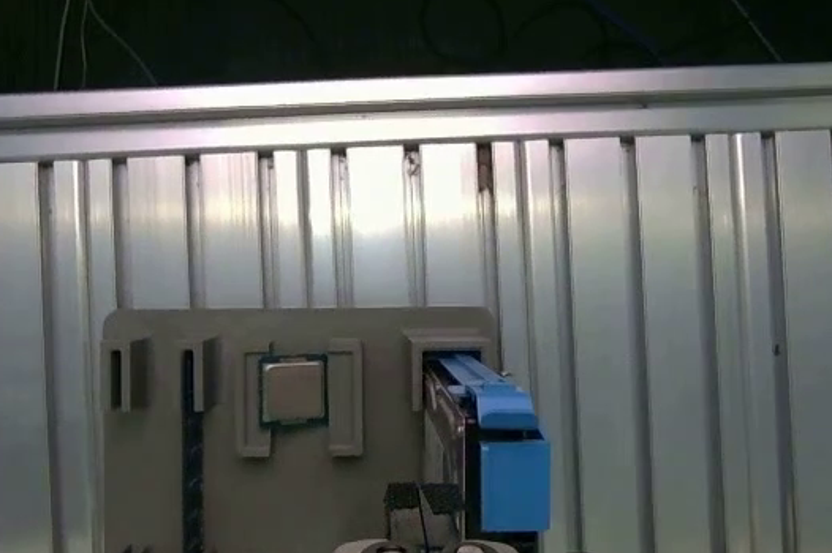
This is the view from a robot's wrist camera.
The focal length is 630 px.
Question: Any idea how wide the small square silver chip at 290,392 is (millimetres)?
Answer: 31 millimetres

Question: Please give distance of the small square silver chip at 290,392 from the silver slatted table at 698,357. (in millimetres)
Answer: 225 millimetres

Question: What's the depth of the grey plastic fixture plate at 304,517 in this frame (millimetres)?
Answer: 331 millimetres

